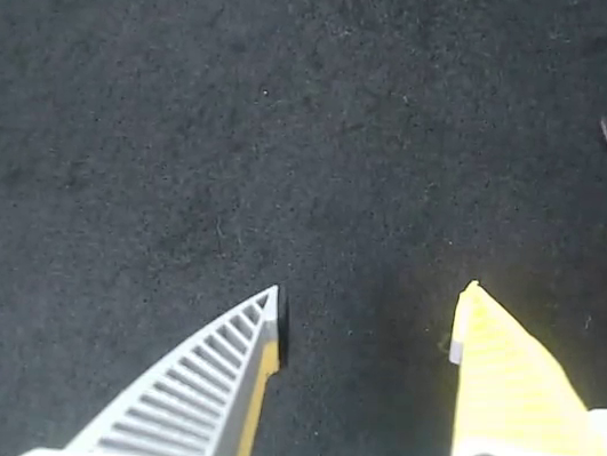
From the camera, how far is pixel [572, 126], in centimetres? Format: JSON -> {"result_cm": 16.3}
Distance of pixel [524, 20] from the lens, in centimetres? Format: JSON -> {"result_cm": 16.9}
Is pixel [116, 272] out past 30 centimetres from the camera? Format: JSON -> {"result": false}
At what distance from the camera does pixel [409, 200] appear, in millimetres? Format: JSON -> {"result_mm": 164}
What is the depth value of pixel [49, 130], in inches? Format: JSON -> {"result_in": 7.0}
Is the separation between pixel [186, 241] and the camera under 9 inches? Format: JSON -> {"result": true}
